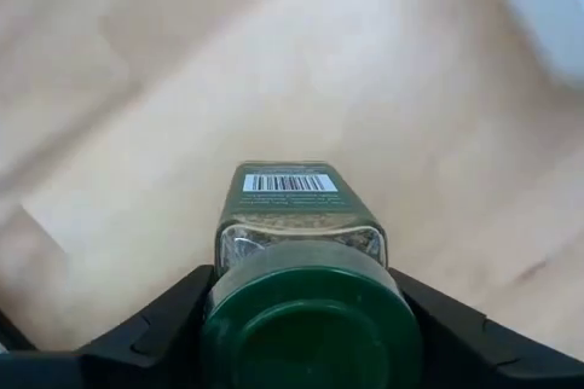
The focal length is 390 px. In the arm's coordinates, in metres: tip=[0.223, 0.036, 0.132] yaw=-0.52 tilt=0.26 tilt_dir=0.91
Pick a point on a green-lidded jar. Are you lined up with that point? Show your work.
Green-lidded jar: pixel (305, 303)
Going straight down, the gripper lands at: (285, 285)
Gap right in the picture ≈ -0.002 m
Gap up in the picture ≈ 0.007 m (measured in the arm's xy plane; from this camera angle, the point appears below the landing spot)
Picture right, in the arm's axes = (cos(yaw), sin(yaw)) = (cos(-0.52), sin(-0.52)) = (0.868, -0.497)
Picture up, in the arm's axes = (-sin(yaw), cos(yaw)) = (0.497, 0.868)
Move = gap right × picture right + gap up × picture up = -0.002 × (0.868, -0.497) + 0.007 × (0.497, 0.868) = (0.002, 0.007) m
Target = tip + move = (0.223, 0.036) + (0.002, 0.007) = (0.225, 0.043) m
Distance to move = √(0.002² + 0.007²) = 0.007 m
Lined up (within 0.02 m)? 0.007 < 0.02, so yes
